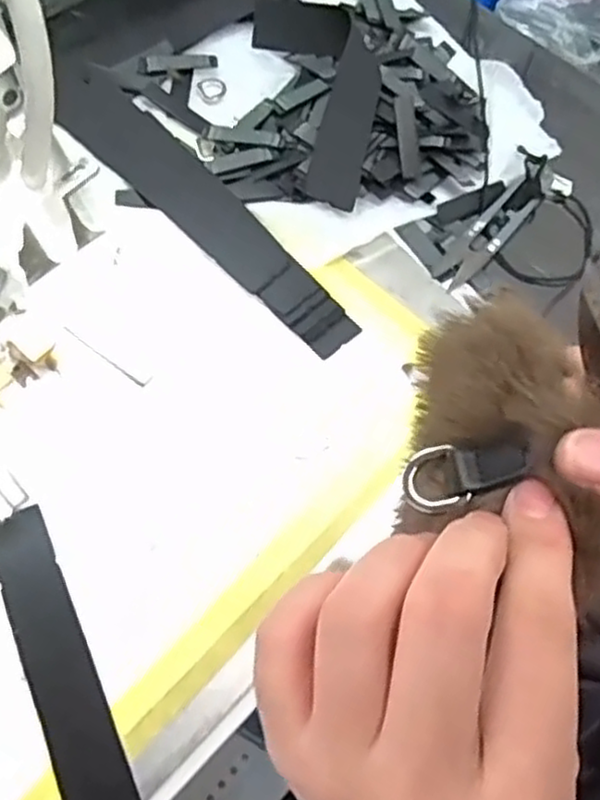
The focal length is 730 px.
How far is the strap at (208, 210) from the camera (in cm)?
43.3
